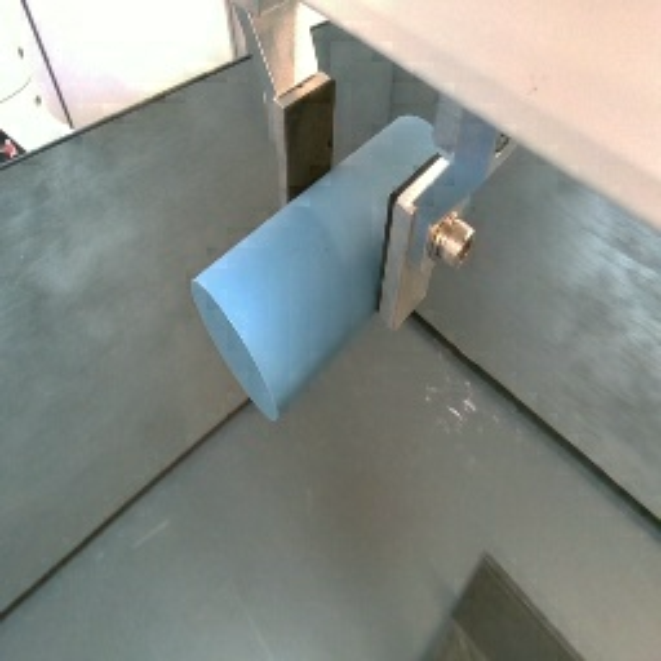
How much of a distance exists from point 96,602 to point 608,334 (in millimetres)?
413

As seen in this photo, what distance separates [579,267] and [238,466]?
30.9cm

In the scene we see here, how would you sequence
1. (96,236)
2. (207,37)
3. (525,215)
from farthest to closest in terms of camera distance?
1. (207,37)
2. (525,215)
3. (96,236)

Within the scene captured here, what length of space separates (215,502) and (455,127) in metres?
0.29

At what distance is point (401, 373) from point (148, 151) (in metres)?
0.26

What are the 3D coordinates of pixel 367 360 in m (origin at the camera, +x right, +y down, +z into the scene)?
(0.044, 0.019, 0.391)

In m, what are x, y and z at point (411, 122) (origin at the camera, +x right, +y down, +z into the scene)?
(0.034, -0.060, 0.152)

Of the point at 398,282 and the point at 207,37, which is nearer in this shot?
the point at 398,282

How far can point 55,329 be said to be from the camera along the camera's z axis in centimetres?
29.9

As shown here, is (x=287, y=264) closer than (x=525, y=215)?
Yes

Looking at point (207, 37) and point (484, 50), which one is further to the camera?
point (207, 37)

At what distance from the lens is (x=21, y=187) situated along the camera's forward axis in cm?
29.2

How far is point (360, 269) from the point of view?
12.7 cm

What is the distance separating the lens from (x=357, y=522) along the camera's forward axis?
0.31 m

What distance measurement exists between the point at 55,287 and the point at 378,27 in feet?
1.01

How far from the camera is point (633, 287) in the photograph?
310mm

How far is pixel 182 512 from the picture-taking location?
31.9 cm

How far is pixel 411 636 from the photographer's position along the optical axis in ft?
0.88

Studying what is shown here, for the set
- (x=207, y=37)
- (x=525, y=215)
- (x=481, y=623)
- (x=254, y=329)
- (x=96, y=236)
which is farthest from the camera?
(x=207, y=37)

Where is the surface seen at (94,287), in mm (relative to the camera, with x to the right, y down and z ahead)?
(-177, -27, 311)

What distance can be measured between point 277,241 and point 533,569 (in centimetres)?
27.3

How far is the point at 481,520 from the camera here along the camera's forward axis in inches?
12.02

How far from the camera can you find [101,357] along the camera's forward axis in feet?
1.02
